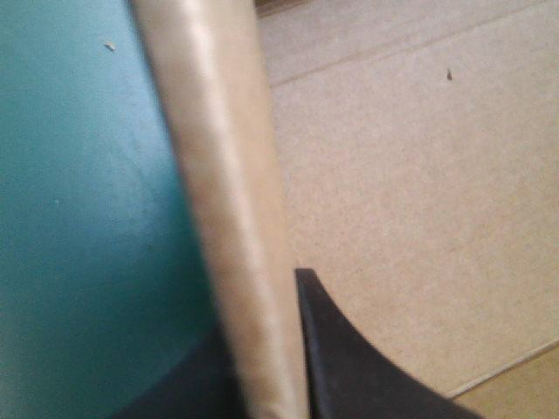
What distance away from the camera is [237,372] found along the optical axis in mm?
71

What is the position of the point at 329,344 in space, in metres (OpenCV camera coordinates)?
(0.010, 0.029, 0.079)

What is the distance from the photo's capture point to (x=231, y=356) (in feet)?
0.250

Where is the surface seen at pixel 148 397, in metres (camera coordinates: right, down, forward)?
(-0.019, 0.031, 0.065)

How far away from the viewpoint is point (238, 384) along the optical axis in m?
0.067

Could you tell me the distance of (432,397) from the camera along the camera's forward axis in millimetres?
62

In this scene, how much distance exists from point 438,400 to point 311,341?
0.026m

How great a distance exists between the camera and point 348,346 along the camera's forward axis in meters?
0.078

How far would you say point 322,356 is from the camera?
0.247 feet

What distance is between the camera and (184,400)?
63mm

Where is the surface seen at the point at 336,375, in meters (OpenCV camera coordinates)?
(0.010, 0.030, 0.069)

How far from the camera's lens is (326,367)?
0.071 meters

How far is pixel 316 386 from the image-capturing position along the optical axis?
66 millimetres
